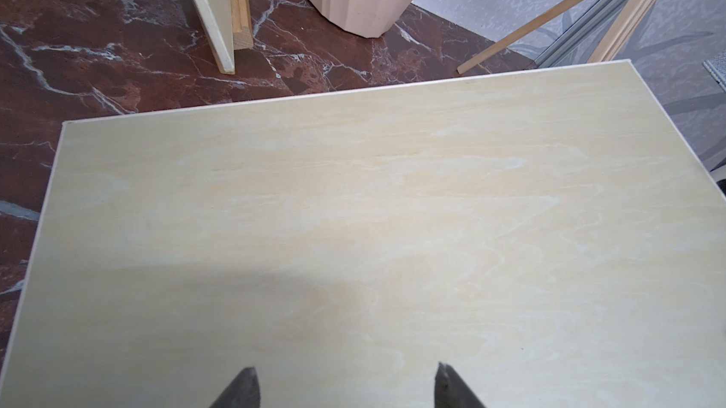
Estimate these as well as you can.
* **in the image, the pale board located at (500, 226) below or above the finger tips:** above
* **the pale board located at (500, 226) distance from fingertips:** 0.143 metres
